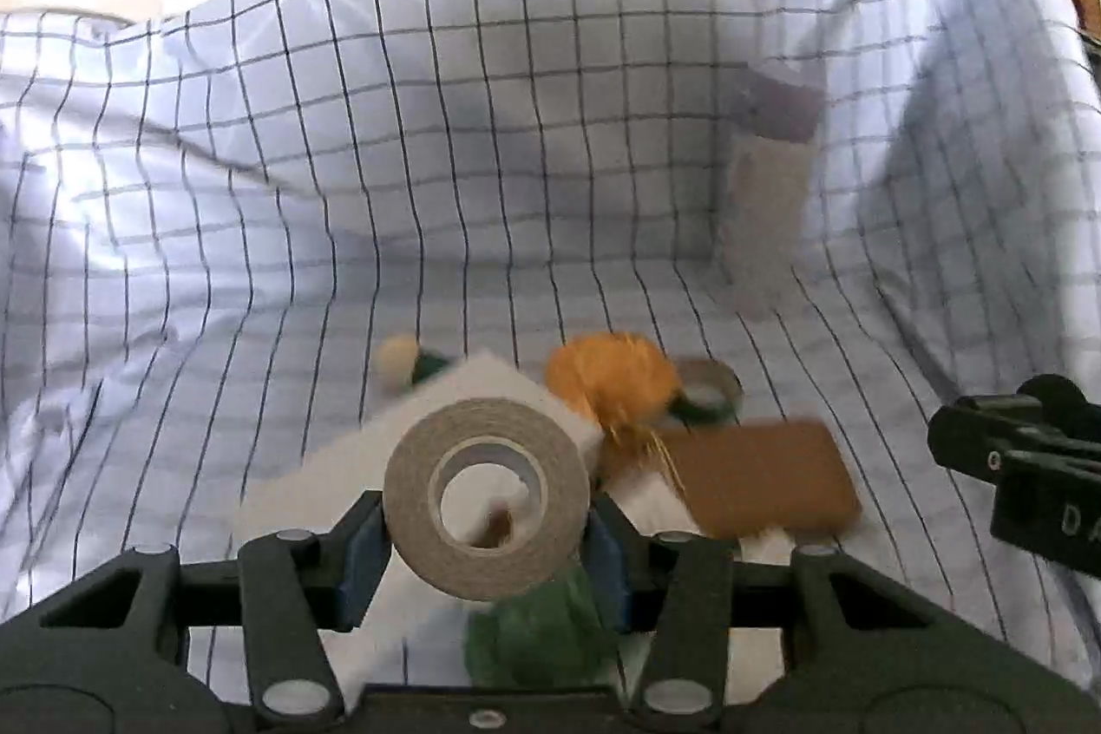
Can the hand, opened 3 cm, get around the beige tape roll located at (481,430)? (yes/no)
No

How far is the beige tape roll located at (481,430) from where the picture was taken in centimeters? Reply in plain English.
The camera is 14.1 cm from the beige tape roll located at (481,430).

